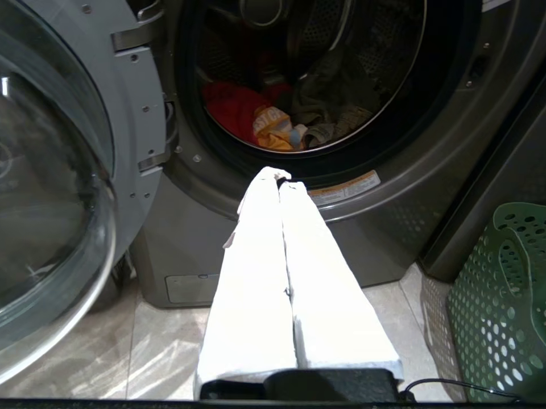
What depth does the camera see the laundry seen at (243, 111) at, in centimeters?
79.4 centimetres
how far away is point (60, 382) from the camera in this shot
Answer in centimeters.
69.2 centimetres
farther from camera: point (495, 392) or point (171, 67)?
point (495, 392)
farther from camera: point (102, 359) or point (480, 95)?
point (102, 359)
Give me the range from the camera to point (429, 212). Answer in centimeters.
75.4 centimetres
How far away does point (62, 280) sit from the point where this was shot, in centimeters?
46.5 centimetres
